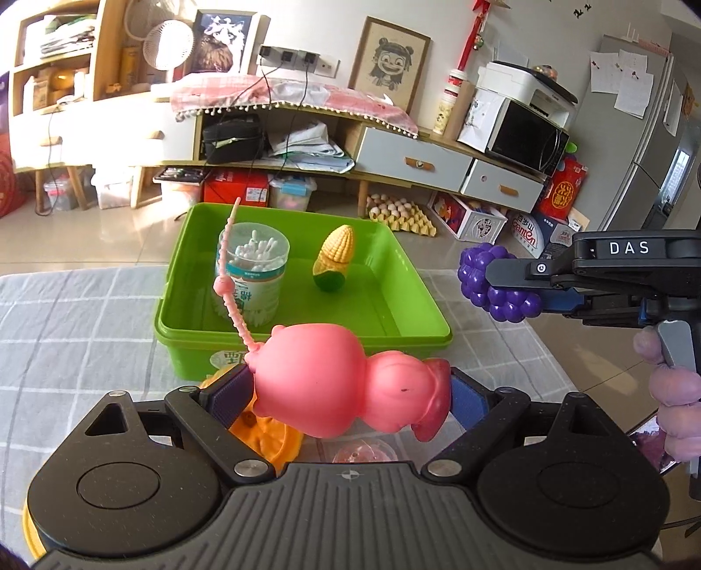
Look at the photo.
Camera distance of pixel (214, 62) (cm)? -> 91.6 cm
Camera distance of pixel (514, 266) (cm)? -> 17.7 cm
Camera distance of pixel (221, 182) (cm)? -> 101.0 cm
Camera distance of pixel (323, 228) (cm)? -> 40.9 cm
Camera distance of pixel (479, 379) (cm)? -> 34.7 cm
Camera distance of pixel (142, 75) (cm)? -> 80.9 cm
